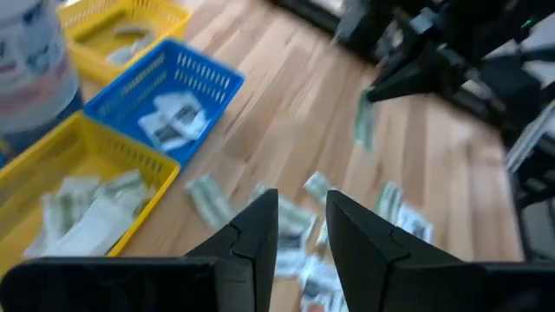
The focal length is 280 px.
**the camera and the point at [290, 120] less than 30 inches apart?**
yep

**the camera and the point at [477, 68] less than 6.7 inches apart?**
nope

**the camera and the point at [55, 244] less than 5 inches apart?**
nope

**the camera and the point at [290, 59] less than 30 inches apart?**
yep

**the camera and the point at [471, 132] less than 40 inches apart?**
yep

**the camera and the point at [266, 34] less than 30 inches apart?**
yep

